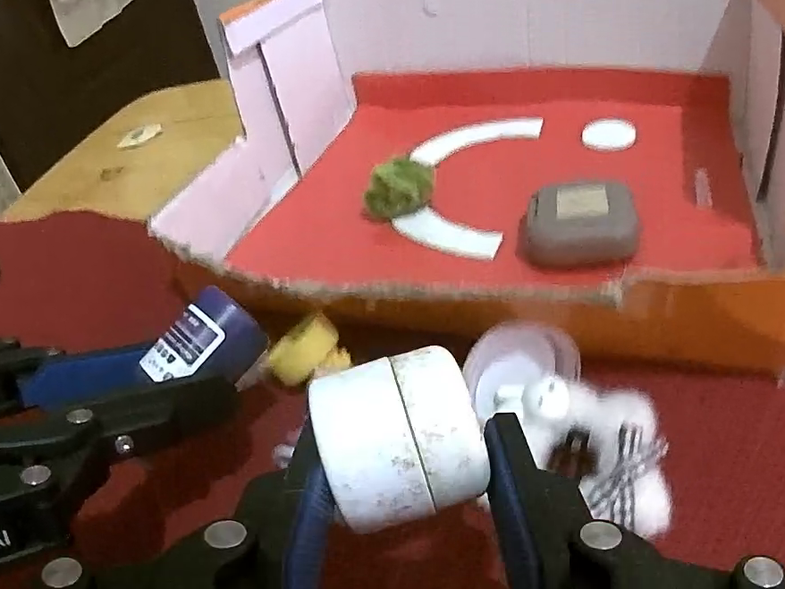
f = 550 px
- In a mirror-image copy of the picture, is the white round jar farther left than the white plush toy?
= no
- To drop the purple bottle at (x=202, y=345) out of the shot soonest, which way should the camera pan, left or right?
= right
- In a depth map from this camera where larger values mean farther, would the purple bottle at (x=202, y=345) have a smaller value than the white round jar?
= no
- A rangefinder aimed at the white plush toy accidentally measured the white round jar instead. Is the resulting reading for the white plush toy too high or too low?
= too low
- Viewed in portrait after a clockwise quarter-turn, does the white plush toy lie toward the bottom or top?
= bottom
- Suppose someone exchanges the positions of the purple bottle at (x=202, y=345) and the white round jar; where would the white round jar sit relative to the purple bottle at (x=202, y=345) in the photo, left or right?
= left
